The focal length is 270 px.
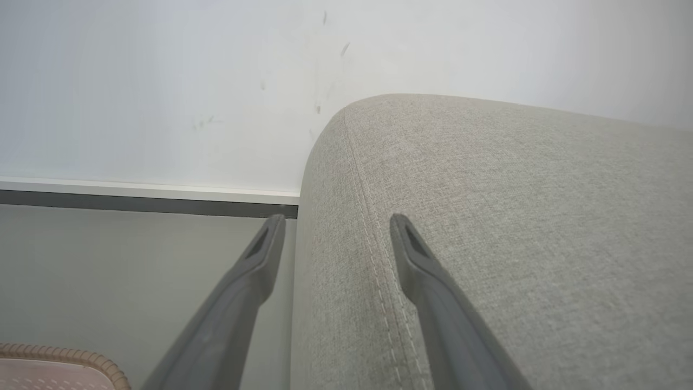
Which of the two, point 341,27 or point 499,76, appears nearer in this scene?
point 341,27

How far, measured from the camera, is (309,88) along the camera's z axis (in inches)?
16.05

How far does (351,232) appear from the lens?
15.4 centimetres

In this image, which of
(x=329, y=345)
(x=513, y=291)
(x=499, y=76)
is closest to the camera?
(x=513, y=291)

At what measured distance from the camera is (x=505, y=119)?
0.726 feet

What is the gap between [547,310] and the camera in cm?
9.2

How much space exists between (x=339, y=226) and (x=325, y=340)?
0.067m

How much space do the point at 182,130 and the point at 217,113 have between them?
0.230ft

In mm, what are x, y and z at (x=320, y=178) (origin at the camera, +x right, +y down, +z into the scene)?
(-23, -33, 228)

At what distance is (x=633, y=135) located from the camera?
0.755 ft

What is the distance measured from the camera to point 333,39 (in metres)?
0.369

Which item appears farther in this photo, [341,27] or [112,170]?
[112,170]

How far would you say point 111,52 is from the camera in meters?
0.347

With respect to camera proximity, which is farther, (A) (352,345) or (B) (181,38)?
(B) (181,38)

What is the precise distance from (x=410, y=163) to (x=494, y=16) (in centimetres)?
36.8

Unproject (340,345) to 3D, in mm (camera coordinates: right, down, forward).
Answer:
(-3, 60, 120)

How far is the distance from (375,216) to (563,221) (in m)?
0.092

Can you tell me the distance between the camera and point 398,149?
0.183 m

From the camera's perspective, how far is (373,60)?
0.391 m

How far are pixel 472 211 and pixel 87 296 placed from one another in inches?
21.25

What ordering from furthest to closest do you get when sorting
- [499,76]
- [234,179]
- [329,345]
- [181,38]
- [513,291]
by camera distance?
[234,179] → [499,76] → [181,38] → [329,345] → [513,291]

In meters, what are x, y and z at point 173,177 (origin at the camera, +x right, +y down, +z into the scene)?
(-0.326, -0.072, 0.482)

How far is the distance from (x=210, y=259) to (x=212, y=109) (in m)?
0.258
